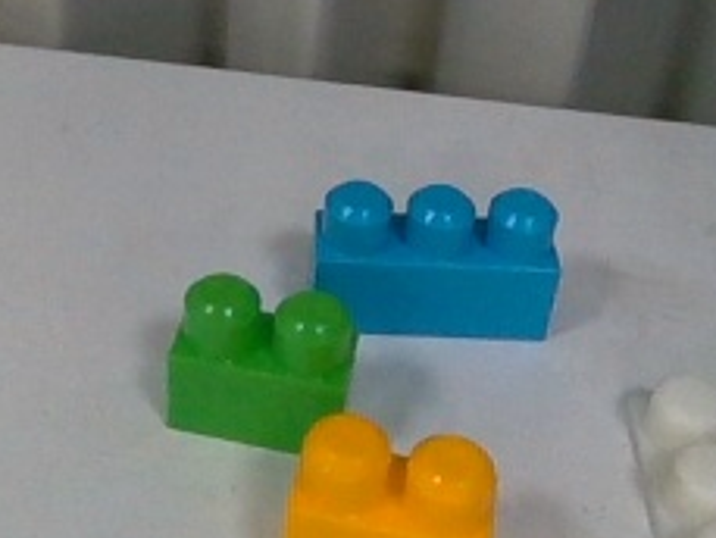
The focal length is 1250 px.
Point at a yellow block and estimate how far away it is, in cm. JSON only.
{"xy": [392, 517], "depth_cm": 38.7}
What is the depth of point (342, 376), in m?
0.436
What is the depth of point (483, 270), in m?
0.490
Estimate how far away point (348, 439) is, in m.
0.384
